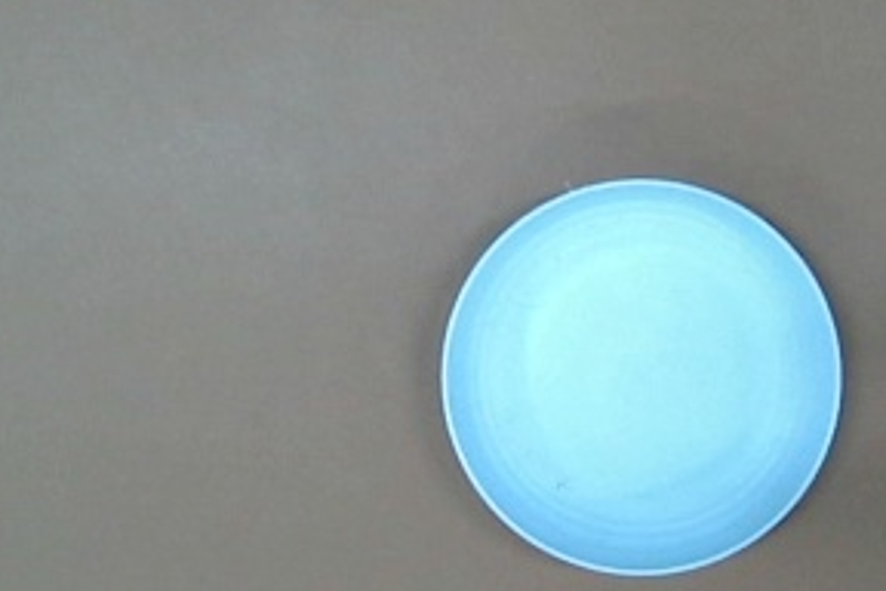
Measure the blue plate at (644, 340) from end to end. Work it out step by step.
True size ≈ 19.9 cm
Edges: (444, 377), (841, 377)
Size in the image = 841 − 444 = 397 px
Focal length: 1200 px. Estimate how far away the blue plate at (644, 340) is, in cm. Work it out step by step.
Distance from the camera = focal length × true size ÷ size in the image = 1200 × 19.9 ÷ 397 = 60.2 cm
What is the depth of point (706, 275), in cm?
60.7
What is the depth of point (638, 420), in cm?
61.7
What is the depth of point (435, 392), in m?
0.624
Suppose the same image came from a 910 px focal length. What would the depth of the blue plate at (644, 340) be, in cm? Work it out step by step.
Distance from the camera = focal length × true size ÷ size in the image = 910 × 19.9 ÷ 397 = 45.6 cm
